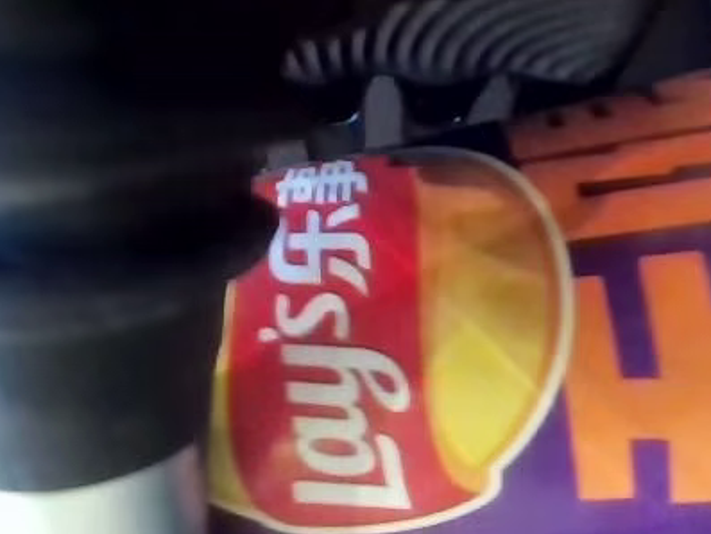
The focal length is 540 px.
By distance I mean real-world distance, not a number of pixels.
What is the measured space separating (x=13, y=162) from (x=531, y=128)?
7.0cm

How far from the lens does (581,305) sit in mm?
73

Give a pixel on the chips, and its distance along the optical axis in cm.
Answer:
(597, 343), 7.1 cm

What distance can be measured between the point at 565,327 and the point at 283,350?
0.127 ft

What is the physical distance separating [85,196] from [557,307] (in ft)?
0.189

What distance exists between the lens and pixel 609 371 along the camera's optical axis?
71 millimetres

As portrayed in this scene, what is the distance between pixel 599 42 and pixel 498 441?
0.185 feet

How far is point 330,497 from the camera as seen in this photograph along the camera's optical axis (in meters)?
0.073

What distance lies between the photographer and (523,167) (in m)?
0.082

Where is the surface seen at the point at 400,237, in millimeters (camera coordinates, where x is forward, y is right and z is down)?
(79, 6, -4)

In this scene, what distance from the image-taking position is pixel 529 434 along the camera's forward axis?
0.071 meters

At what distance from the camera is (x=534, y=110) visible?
0.324ft

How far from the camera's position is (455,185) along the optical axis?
3.19 inches

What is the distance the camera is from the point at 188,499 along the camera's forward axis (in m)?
0.063

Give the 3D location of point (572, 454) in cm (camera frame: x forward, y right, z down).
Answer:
(7.0, 2.9, 2.5)
